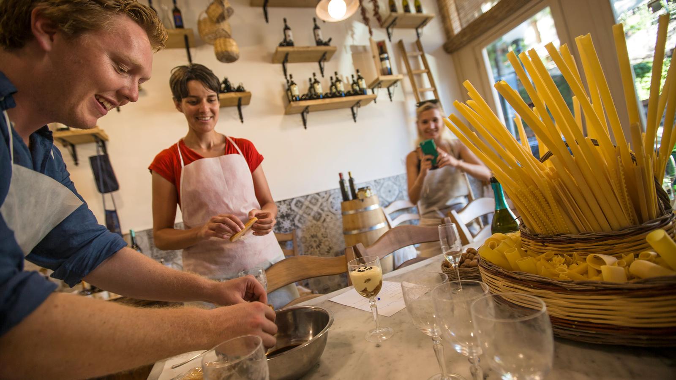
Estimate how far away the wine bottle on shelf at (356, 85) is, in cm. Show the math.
Opposite edges: (353, 74), (357, 95)
True span ≈ 22.0 cm
Span in pixels = √((357 - 353)² + (95 - 74)²) = 21 px
Focal length ≈ 320 px
Distance = focal length × true span / span in pixels = 320 × 22.0 / 21 = 335.2 cm
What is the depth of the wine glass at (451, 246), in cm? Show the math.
Opposite edges: (446, 222), (459, 280)
True span ≈ 19.6 cm
Span in pixels = √((459 - 446)² + (280 - 222)²) = 59 px
Distance = focal length × true span / span in pixels = 320 × 19.6 / 59 = 106.3 cm
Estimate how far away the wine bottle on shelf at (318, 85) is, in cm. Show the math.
Opposite edges: (314, 72), (320, 98)
True span ≈ 27.0 cm
Span in pixels = √((320 - 314)² + (98 - 72)²) = 27 px
Distance = focal length × true span / span in pixels = 320 × 27.0 / 27 = 320.0 cm
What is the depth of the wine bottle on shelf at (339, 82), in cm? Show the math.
Opposite edges: (335, 71), (342, 96)
True span ≈ 27.1 cm
Span in pixels = √((342 - 335)² + (96 - 71)²) = 26 px
Distance = focal length × true span / span in pixels = 320 × 27.1 / 26 = 333.5 cm
